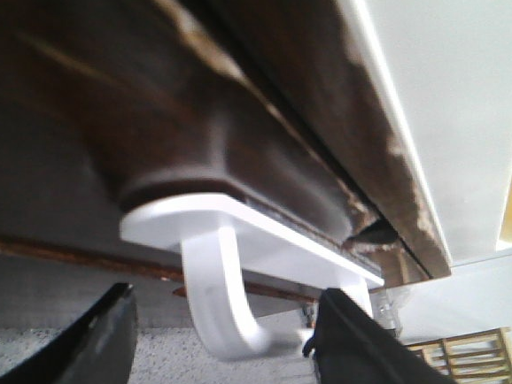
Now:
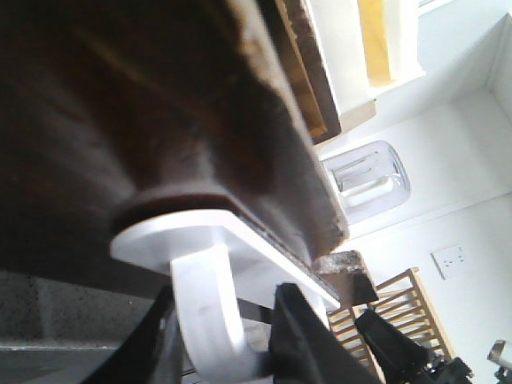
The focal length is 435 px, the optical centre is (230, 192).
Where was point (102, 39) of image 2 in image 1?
on the gripper
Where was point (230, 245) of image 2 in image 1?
moved
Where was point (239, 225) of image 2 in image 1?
moved
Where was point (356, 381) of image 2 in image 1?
on the gripper
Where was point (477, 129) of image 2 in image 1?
out of view
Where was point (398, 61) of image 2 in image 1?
out of view
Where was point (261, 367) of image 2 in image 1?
on the gripper
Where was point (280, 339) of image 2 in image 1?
on the gripper
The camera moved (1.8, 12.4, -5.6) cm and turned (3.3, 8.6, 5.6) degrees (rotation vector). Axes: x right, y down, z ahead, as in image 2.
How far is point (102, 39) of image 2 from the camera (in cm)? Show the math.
Match in image 1: it moves with the camera, so can't triangulate
Depth ~ 4.9 cm
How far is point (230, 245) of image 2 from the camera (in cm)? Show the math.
Match in image 1: it moved, so can't triangulate
Depth ~ 9.8 cm
